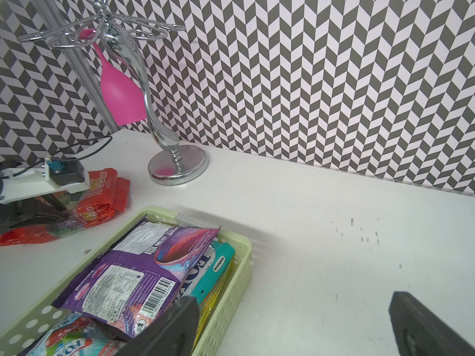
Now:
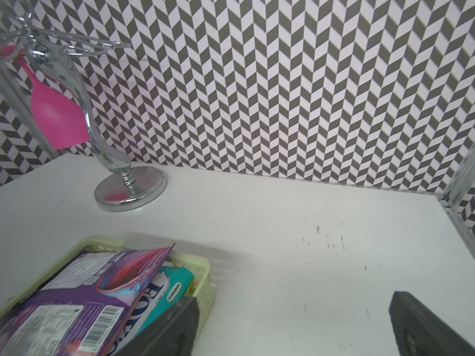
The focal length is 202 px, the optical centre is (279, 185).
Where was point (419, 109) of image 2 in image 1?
out of view
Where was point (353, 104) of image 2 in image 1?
[404, 94]
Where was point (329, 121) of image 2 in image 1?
[373, 110]
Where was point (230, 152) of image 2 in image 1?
[267, 137]
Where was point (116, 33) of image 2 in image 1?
[171, 16]
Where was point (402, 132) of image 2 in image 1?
[455, 127]
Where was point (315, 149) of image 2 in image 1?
[355, 140]
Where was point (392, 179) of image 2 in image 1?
[436, 177]
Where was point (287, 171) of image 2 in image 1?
[322, 160]
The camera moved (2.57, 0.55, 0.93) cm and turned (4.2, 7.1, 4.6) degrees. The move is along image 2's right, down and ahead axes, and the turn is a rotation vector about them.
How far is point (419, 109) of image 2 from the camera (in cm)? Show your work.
Same point in image 1: out of view, so can't triangulate
Estimated depth ≈ 46.1 cm
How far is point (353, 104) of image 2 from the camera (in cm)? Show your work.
Same point in image 1: (404, 94)
Lens distortion: small, but non-square pixels can throw off triangulation
Estimated depth ≈ 47.3 cm
